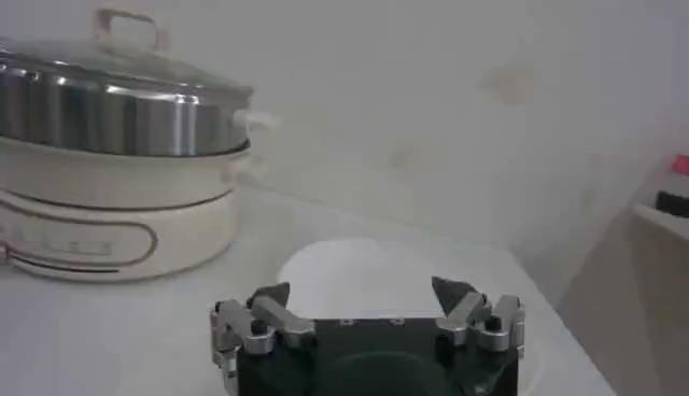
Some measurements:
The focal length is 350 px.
For this image, determine the depth of the surface at <210, 240>. [millimeters] Reply in plain English. The image puts the surface at <210, 240> at a depth of 443 mm.
For this image, is the surface at <267, 89> less than 1000 mm away from the camera? Answer yes or no. Yes.
Is the surface at <275, 216> farther from the camera than the surface at <224, 177>? Answer yes or no. Yes.
In this picture, how far from the camera is the surface at <529, 314> (millimeters)? Reply in plain English. Looking through the camera, the surface at <529, 314> is about 502 mm away.
Any idea how far the surface at <210, 240> is from the surface at <31, 213> (millimeters)? Reply in plain English. Straight-line distance, the surface at <210, 240> to the surface at <31, 213>: 175 mm.
For this photo, is the surface at <576, 86> or the surface at <31, 213> closer to the camera? Reply in plain English. Between the surface at <31, 213> and the surface at <576, 86>, the nearer to the camera turns out to be the surface at <31, 213>.
Length of the straight line joining the surface at <576, 86> and the surface at <529, 314> (millimeters)? Reply in plain English. In the real scene, the surface at <576, 86> and the surface at <529, 314> are separated by 423 mm, point to point.
